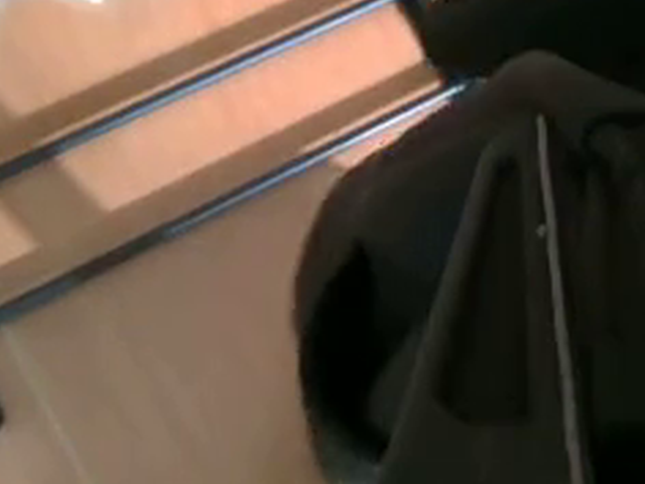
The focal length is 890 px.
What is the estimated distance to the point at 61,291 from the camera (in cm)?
123.1

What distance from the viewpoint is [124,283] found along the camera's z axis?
1243 millimetres

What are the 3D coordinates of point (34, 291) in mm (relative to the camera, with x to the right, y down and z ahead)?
(-352, 59, 1227)

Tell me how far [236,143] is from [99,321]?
0.289 metres

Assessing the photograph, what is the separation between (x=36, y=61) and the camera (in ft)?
4.179

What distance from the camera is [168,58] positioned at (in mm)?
1280

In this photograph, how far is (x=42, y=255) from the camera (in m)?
1.241

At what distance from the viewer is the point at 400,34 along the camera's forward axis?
1.295 m

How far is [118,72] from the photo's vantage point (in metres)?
1.277

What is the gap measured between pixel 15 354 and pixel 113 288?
0.456 ft

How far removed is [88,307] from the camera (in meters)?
1.240

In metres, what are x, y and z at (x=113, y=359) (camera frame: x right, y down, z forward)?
(-0.257, 0.148, 1.232)

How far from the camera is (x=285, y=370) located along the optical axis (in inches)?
48.71

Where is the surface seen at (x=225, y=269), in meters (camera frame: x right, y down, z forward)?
(-0.121, 0.034, 1.249)
